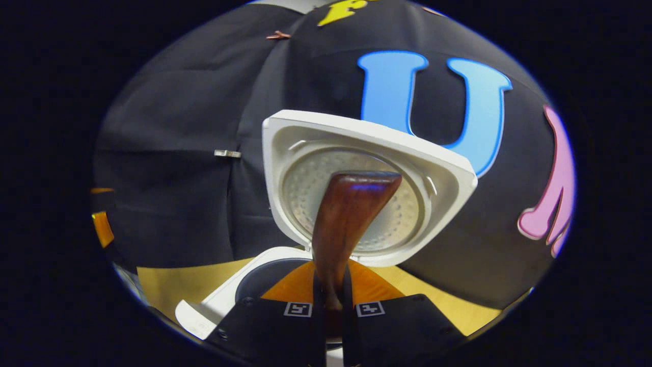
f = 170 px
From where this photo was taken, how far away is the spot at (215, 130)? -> 489 millimeters.
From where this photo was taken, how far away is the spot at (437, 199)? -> 124 millimeters.
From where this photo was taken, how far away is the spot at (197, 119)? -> 403 millimeters.
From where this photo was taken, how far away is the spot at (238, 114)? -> 534 millimeters.
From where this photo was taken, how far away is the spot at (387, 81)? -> 247 millimeters.
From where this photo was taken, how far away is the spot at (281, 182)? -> 190 millimeters.
